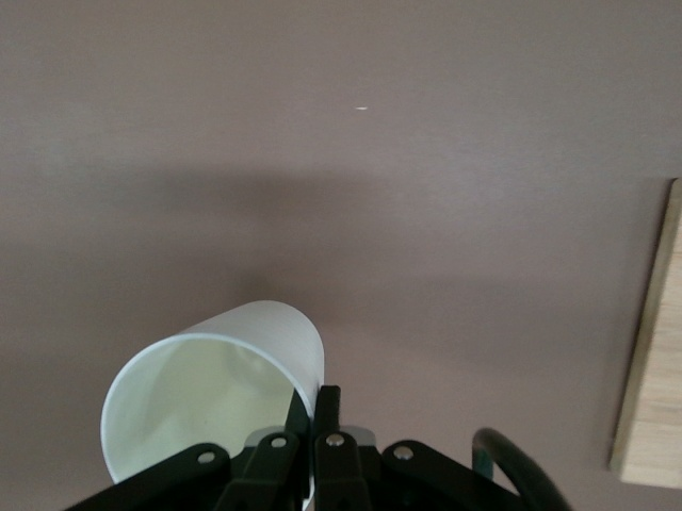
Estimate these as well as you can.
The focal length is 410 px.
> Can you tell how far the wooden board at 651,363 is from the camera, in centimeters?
30.5
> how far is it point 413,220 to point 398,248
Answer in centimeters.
2.4
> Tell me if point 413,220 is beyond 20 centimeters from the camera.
Yes.
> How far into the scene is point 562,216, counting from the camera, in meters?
0.303
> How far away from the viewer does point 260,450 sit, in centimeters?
11.3
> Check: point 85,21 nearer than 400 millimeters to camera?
Yes.
